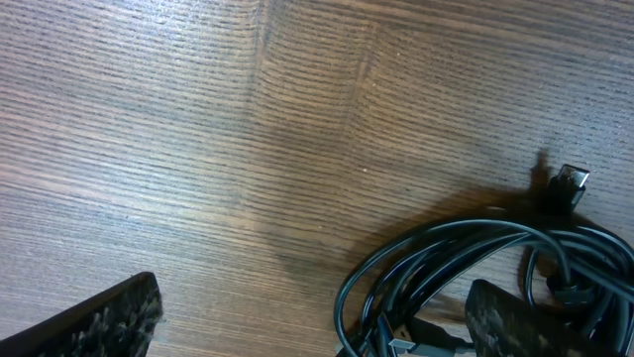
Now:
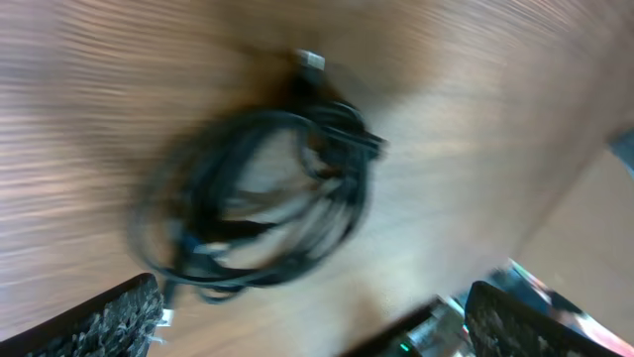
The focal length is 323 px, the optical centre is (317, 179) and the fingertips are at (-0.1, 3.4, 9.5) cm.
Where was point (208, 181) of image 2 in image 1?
[415, 275]
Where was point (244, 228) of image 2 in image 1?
[432, 333]
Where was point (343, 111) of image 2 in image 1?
[602, 242]
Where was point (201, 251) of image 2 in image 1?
[392, 343]
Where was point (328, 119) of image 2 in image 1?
[577, 247]
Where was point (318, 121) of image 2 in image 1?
[562, 245]
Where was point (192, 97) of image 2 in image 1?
[427, 187]
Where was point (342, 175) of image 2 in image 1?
[582, 320]
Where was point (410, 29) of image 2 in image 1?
out of view
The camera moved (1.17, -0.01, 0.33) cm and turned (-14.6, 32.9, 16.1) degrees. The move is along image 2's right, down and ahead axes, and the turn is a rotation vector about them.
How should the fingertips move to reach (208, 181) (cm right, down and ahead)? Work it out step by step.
Match in image 1: (415, 275)
Lens distortion: small
With the camera's turn undone = (415, 275) rotated by (14.6, -32.9, -16.1) degrees = (236, 185)
Shift in x = 236 - 208 = 28 px
Pixels from centre = 236 - 317 = -81 px
Depth = (focal length * move right - pixels from centre * move ahead) / shift = (323 * 1.17 - (-81) * 0.33) / 28 = (377.91 - (-26.73)) / 28 = 404.64 / 28 = 14.5 cm
Right of the camera = (x - centre x) * depth / focal length = (208 - 317) * 14.5 / 323 = -4.9 cm
Down from the camera = (y - centre y) * depth / focal length = (181 - 179) * 14.5 / 323 = 0.1 cm
From the fingertips = (right, down, depth) - fingertips = (-4.9, 0.1, 14.5) - (-0.1, 3.4, 9.5) = (-4.8, -3.3, 5.0) cm
Between the fingers? no
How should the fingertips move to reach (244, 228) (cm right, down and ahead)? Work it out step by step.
Match in image 1: (432, 333)
Lens distortion: small, but the parallax is too slight for a reliable depth
Depth by eye ~ 18.0 cm
Right of the camera = (x - centre x) * depth / focal length = (244 - 317) * 18.0 / 323 = -4.1 cm
Down from the camera = (y - centre y) * depth / focal length = (228 - 179) * 18.0 / 323 = 2.7 cm
From the fingertips = (right, down, depth) - fingertips = (-4.1, 2.7, 18.0) - (-0.1, 3.4, 9.5) = (-4.0, -0.7, 8.5) cm
Between the fingers? no
